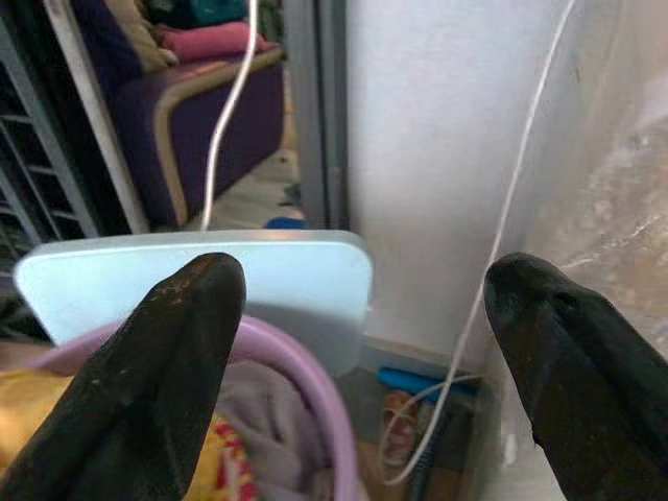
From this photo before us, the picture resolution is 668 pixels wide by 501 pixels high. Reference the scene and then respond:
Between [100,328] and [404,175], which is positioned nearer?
[100,328]

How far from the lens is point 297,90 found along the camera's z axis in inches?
26.40

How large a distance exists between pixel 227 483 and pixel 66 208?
113.5cm

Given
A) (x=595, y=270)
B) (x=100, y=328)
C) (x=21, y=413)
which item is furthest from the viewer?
(x=100, y=328)

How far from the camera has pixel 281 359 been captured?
369 millimetres

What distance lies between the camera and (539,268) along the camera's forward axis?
0.302 ft

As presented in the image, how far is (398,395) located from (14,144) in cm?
109.7

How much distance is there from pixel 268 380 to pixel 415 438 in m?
0.647

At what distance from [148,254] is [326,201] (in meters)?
0.419

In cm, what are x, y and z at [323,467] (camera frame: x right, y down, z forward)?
(-1.0, 16.5, 31.5)

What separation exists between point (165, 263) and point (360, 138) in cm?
44.4

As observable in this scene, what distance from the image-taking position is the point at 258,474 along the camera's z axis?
0.903 feet

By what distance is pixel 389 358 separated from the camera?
3.225ft

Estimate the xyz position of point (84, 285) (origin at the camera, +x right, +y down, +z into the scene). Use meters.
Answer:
(-0.256, 0.037, 0.421)

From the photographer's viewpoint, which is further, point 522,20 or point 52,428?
point 522,20

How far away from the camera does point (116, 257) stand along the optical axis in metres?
0.407

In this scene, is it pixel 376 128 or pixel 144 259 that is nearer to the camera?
pixel 144 259

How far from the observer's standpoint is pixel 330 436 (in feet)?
1.021

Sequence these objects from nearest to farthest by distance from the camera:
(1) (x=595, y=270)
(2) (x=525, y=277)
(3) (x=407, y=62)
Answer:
(2) (x=525, y=277) < (1) (x=595, y=270) < (3) (x=407, y=62)

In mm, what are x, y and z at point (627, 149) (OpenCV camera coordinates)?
(122, -42, 173)

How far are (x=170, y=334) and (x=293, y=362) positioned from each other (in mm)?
304

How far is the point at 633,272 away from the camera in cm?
14.6

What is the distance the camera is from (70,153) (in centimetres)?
97.8
